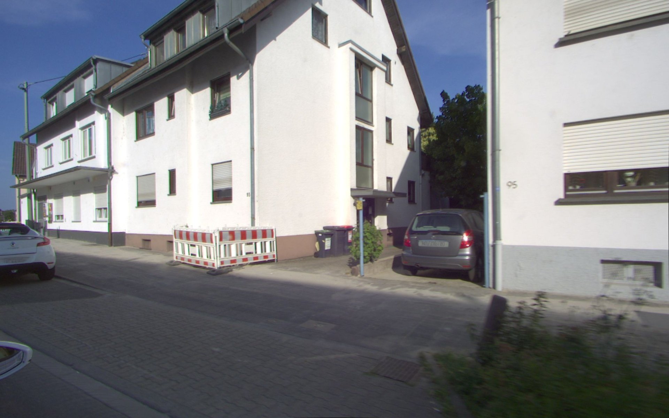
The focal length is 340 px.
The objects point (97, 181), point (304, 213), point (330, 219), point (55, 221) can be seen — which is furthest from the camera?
point (55, 221)

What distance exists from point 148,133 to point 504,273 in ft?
47.4

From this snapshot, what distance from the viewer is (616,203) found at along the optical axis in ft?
18.8

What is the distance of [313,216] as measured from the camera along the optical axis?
12.1 metres

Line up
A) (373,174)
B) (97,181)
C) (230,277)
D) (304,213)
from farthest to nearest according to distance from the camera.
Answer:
(97,181) > (373,174) > (304,213) > (230,277)

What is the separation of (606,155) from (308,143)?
8.33m

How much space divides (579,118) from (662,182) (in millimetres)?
1702

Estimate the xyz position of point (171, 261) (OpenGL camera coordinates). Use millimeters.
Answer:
(-4851, -1301, -10137)

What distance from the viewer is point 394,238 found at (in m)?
16.8

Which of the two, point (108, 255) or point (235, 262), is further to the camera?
point (108, 255)

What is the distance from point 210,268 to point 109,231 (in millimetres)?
8454

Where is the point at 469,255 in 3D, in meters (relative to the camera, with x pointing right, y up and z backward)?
(2.80, -0.80, -7.14)

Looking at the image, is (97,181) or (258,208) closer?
(258,208)

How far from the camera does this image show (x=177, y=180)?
12663 mm

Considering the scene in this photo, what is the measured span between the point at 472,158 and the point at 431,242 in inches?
436

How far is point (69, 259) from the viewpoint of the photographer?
11243 millimetres

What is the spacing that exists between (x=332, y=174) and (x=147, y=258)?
6.93m

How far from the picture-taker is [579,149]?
6.06 m

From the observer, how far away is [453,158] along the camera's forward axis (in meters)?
18.2

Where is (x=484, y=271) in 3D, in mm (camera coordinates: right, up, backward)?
(3365, -1222, -7701)

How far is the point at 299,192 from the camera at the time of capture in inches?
457

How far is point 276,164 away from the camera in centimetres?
1077

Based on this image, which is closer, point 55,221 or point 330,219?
point 330,219
